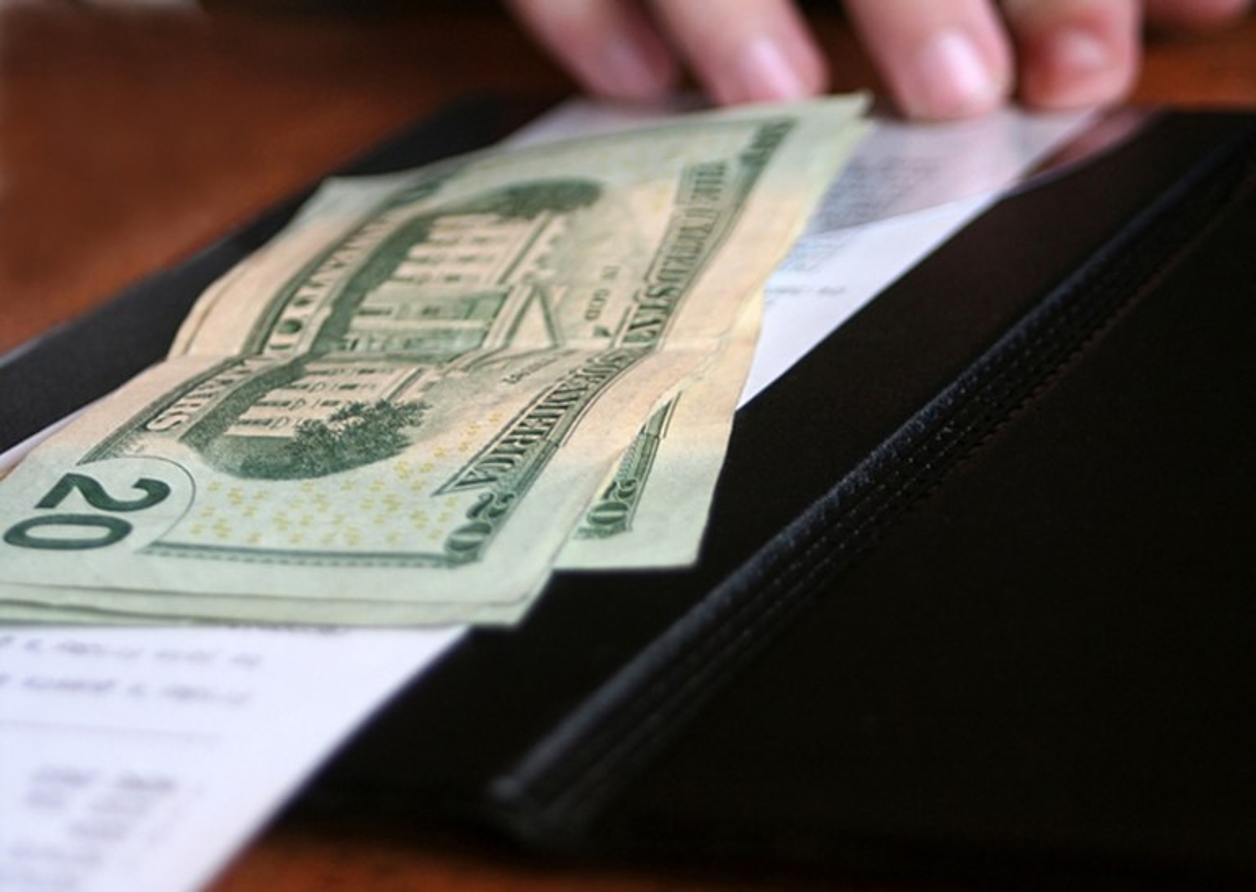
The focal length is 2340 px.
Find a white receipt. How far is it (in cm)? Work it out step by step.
Pixel: (864, 211)
Edge pixels: (515, 143), (1090, 123)
Size in pixels = √((1090 − 515)² + (143 − 123)²) = 575 px
Actual size ≈ 8.0 cm
Depth = focal length × actual size ÷ size in pixels = 2340 × 8.0 ÷ 575 = 32.6 cm
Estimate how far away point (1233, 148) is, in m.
0.33
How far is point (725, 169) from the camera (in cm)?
33.1
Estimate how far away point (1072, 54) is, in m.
0.37
